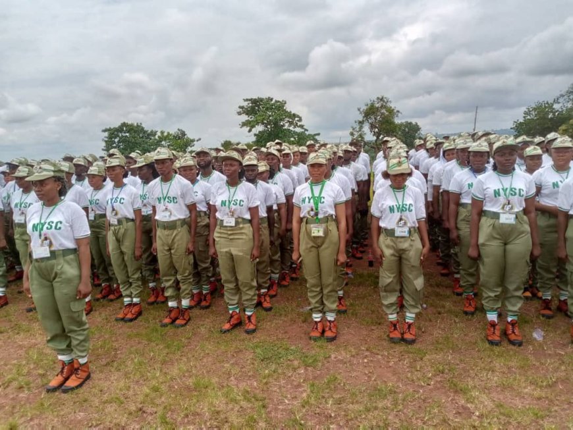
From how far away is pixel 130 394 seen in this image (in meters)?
4.02

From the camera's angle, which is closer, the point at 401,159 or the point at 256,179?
the point at 401,159

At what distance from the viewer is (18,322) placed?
20.4 ft

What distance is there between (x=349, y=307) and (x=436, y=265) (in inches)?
122

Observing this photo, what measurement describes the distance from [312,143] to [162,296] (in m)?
7.70

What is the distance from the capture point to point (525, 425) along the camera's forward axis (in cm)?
327

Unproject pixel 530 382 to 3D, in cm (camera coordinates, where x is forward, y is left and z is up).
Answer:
(385, -266, -183)

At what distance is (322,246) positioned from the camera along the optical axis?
4.75m

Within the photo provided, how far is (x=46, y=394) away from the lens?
4109mm

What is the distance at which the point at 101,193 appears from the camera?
6285 millimetres

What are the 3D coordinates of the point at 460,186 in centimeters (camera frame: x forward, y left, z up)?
(552, -272, 44)

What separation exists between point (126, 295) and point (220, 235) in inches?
89.6

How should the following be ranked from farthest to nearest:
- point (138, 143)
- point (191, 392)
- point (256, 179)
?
1. point (138, 143)
2. point (256, 179)
3. point (191, 392)

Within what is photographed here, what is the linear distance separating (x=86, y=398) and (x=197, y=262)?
2745mm

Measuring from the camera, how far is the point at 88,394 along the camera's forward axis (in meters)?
4.06

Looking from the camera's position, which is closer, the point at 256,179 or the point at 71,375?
the point at 71,375

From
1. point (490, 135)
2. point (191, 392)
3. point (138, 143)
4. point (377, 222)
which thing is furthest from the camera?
point (138, 143)

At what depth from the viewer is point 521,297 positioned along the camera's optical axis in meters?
4.62

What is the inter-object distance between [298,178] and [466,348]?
5.03 metres

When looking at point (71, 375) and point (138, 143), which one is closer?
point (71, 375)

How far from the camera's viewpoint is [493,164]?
473 centimetres

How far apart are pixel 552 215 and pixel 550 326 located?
5.32ft

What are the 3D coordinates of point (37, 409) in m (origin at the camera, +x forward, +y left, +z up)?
(3.84, 2.70, -2.12)
